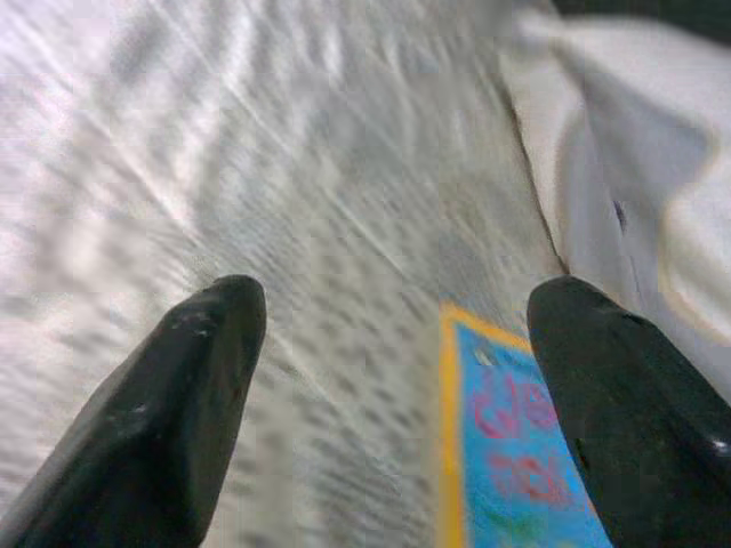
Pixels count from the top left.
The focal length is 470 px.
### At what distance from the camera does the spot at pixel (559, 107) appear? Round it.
42 centimeters.

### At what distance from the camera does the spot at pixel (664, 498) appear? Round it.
6 centimeters.

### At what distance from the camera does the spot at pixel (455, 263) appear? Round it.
30 centimeters.

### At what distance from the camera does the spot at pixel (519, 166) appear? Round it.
43 centimeters.

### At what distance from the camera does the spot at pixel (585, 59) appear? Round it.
41 centimeters.

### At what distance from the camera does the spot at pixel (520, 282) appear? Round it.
32 centimeters.

